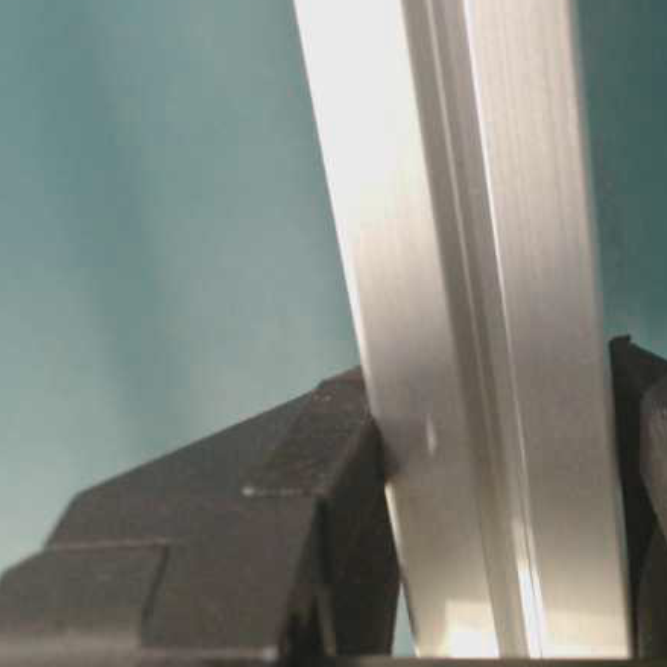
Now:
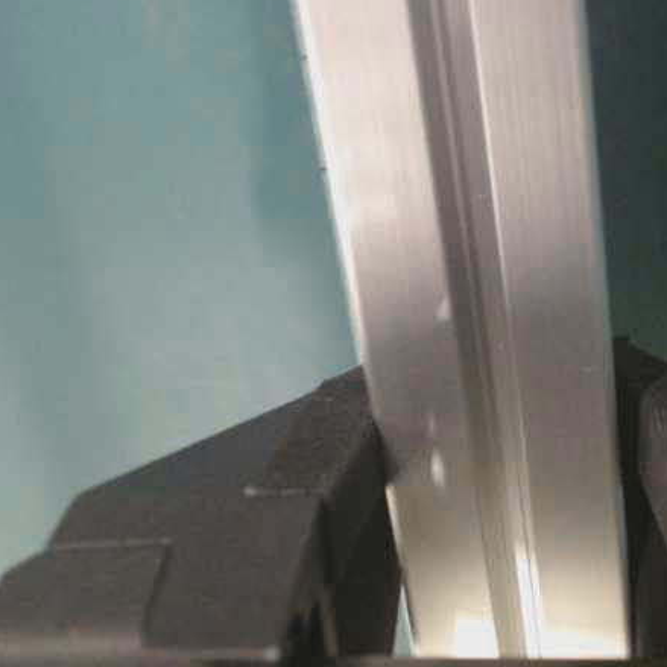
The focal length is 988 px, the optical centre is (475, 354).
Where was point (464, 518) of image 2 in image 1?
moved
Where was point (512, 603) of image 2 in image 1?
moved
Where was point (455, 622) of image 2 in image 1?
moved
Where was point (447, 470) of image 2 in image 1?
moved
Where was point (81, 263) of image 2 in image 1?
[133, 232]
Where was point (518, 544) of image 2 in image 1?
moved
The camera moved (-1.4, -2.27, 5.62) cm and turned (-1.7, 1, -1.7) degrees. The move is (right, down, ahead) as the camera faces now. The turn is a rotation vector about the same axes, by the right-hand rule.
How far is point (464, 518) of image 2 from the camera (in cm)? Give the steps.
In image 1: it moved, so can't triangulate
Estimated depth ≈ 12.2 cm
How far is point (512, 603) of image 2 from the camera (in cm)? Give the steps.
In image 1: it moved, so can't triangulate
Estimated depth ≈ 12.7 cm
